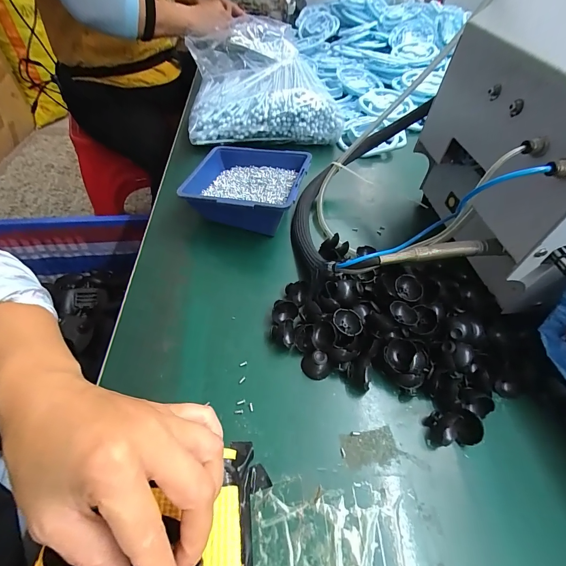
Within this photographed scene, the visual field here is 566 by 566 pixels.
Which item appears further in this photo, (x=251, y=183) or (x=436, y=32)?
(x=436, y=32)

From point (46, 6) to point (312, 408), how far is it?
3.559ft

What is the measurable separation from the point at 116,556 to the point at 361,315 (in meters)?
0.239

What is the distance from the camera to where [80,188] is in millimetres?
1767

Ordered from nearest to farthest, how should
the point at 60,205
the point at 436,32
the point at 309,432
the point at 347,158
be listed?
the point at 309,432 → the point at 347,158 → the point at 436,32 → the point at 60,205

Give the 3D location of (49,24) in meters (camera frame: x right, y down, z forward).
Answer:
(-0.586, -0.649, 0.763)

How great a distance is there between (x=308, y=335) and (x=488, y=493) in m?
0.178

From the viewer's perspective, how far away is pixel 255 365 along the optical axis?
11.71 inches

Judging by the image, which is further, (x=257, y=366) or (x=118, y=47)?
(x=118, y=47)

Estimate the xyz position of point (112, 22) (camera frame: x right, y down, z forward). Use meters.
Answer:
(-0.350, -0.534, 0.625)

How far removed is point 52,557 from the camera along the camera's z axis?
18.4 centimetres

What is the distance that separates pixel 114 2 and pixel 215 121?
1.263 ft

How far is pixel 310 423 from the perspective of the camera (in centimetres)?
27.0

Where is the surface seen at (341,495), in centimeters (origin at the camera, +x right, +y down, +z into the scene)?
(4.2, 15.4, 24.1)

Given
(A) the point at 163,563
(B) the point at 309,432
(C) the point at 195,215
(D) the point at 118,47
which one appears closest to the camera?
(A) the point at 163,563

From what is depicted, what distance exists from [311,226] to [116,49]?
0.757 m

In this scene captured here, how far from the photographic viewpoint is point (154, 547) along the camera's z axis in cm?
15.1

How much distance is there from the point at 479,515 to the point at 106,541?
0.247 metres

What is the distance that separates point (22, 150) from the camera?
2.019m

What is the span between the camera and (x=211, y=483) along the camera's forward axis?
6.73 inches

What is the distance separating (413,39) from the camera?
2.822 feet

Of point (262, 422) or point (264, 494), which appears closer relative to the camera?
point (264, 494)

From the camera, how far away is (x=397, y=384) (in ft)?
0.956
